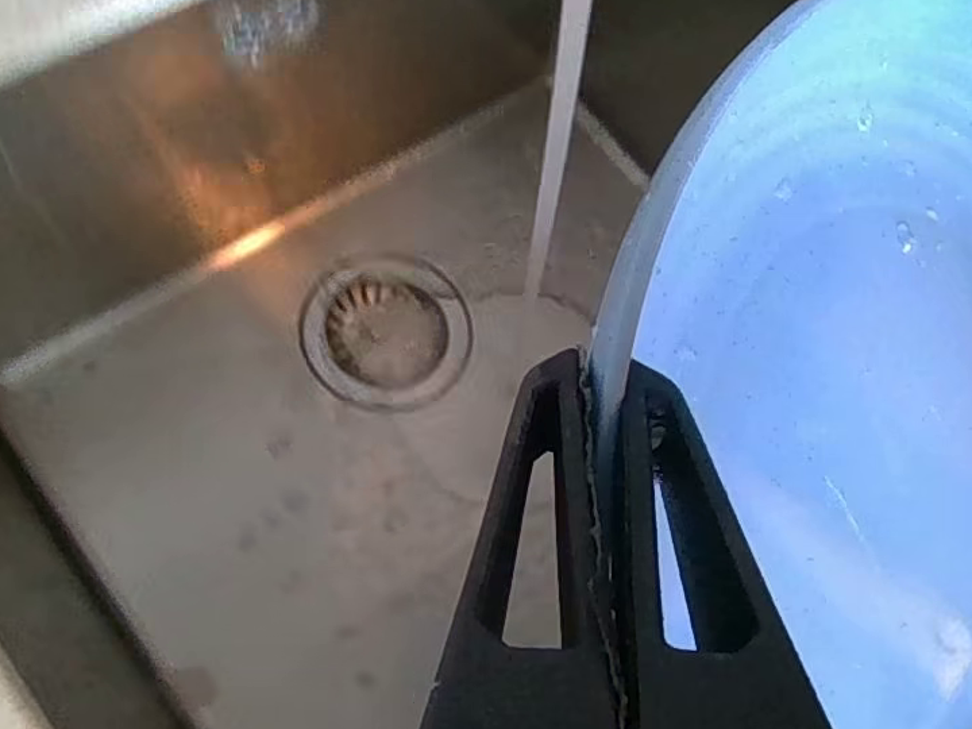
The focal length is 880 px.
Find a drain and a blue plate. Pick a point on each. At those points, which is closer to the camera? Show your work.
Drain: at (384, 328), depth ≈ 60.9 cm
Blue plate: at (911, 285), depth ≈ 21.7 cm
Depths: 21.7 < 60.9
Closer to the camera: blue plate
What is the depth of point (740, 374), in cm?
19.3
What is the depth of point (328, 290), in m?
0.61
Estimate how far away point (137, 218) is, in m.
0.52
